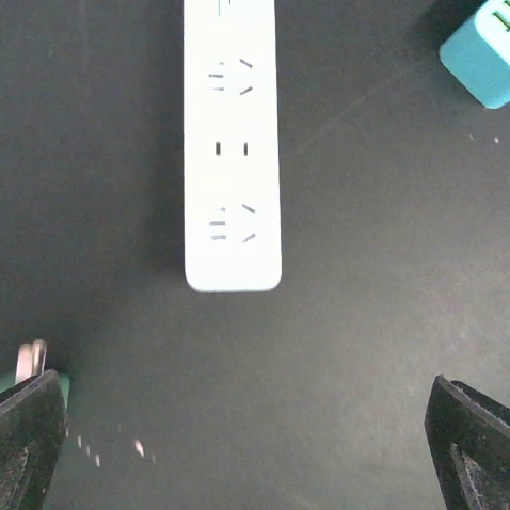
Treating the picture as a map oriented with south at the top, which is further south: the teal plastic power strip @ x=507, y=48 or the white socket block @ x=233, y=210?
The teal plastic power strip.
To shift a zoomed-in viewing window from the white socket block @ x=233, y=210 over to the teal plastic power strip, would the window move left or right?
Right.
To swap the places of the teal plastic power strip and the white socket block @ x=233, y=210, which way in the image must the white socket block @ x=233, y=210 move, left or right?
Right.
